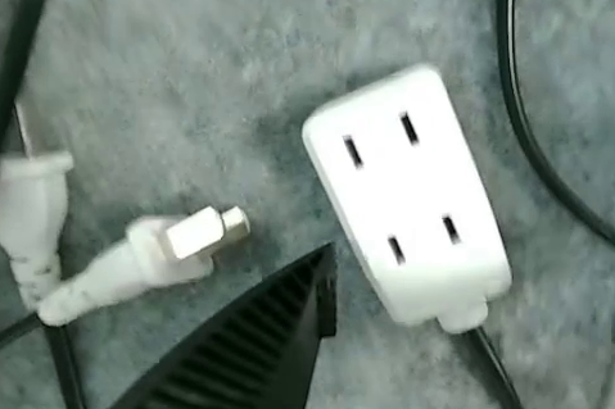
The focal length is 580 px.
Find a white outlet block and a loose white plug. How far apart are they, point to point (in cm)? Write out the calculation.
White outlet block: pixel (410, 191), depth ≈ 11.7 cm
Loose white plug: pixel (179, 242), depth ≈ 13.2 cm
Gap across the image ≈ 5.3 cm
Depth gap = 13.2 − 11.7 = 1.5 cm
Distance = √(gap across the image² + depth gap²) = √(5.3² + 1.5²) = 5.5 cm
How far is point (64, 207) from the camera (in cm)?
14.4
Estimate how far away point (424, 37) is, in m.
0.128
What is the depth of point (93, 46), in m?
0.137
